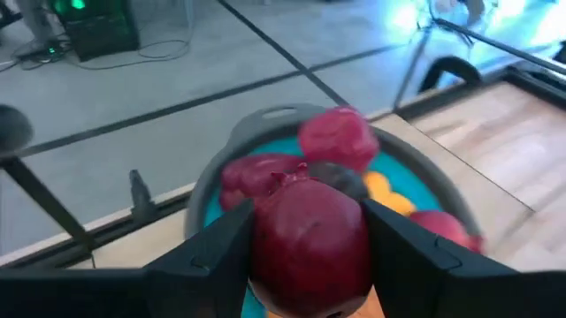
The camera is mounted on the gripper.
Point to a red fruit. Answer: [309, 234]
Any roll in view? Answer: No.
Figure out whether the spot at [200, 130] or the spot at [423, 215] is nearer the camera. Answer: The spot at [423, 215] is closer.
